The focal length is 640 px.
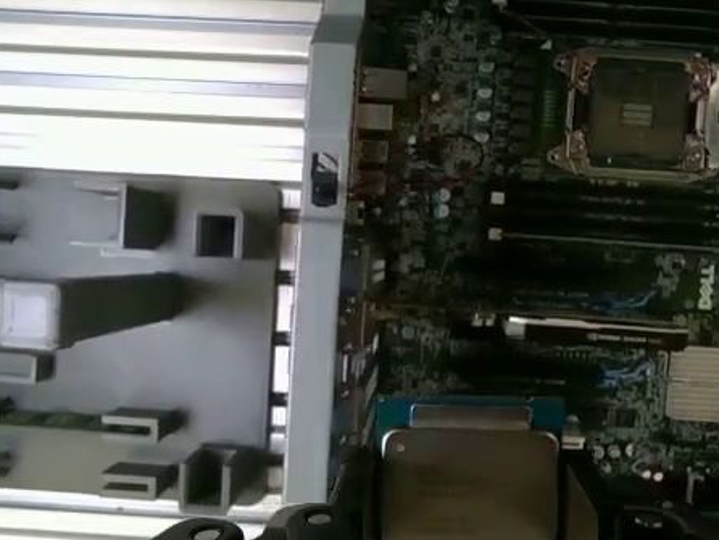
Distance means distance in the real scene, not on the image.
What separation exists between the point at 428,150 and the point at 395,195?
3.3 centimetres

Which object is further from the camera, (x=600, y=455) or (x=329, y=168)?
(x=600, y=455)

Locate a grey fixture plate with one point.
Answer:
(95, 334)

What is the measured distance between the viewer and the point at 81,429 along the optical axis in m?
0.41

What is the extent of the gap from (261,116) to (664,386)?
30.2 centimetres

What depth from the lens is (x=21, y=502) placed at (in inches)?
17.43

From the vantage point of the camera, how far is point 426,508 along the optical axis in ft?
0.50

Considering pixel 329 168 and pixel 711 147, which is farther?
pixel 711 147

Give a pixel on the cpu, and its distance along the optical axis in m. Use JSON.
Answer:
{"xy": [468, 503], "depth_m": 0.151}

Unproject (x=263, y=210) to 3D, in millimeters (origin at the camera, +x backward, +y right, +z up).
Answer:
(-413, -60, 38)

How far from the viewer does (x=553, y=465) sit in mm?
150

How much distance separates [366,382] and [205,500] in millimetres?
143

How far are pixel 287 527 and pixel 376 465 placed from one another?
4.3 centimetres

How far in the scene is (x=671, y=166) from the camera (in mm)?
364

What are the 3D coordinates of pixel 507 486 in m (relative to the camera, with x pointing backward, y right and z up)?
(-0.150, 0.036, -0.052)

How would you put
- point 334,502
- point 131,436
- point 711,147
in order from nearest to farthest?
point 334,502 < point 711,147 < point 131,436

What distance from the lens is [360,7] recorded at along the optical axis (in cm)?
24.9

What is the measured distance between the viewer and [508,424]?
15.2 centimetres

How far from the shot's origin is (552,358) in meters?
0.38
